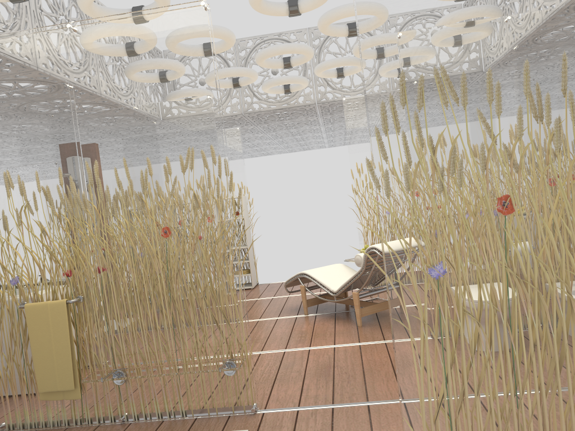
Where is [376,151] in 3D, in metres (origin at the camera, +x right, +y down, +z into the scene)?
(0.32, -0.23, 1.77)

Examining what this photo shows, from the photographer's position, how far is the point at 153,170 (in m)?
3.14

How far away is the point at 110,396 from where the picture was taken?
3236 millimetres

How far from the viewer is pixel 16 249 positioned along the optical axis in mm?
3261

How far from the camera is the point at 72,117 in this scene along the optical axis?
318 centimetres

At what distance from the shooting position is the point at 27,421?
330cm

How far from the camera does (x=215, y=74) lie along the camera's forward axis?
10.3 feet

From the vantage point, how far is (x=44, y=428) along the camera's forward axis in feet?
10.8

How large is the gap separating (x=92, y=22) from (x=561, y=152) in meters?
2.79

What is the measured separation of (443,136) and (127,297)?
7.51 feet

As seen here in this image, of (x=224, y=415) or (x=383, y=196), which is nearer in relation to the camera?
(x=383, y=196)

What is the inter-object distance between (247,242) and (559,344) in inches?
248

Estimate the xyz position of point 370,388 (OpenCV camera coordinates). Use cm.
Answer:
(56, 116, 334)

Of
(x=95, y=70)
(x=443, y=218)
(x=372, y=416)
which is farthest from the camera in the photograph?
(x=95, y=70)

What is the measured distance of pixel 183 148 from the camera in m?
3.12

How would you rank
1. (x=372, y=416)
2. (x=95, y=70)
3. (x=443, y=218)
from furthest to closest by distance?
(x=95, y=70) > (x=372, y=416) > (x=443, y=218)

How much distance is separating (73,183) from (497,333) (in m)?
2.64

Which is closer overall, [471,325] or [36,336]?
[471,325]

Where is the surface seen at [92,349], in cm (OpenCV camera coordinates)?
(-126, 87, 323)

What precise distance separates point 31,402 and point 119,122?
6.36 ft

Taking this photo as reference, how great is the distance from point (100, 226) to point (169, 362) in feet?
3.21

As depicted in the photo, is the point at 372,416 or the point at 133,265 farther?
the point at 133,265

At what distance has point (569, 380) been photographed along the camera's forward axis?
1734 millimetres
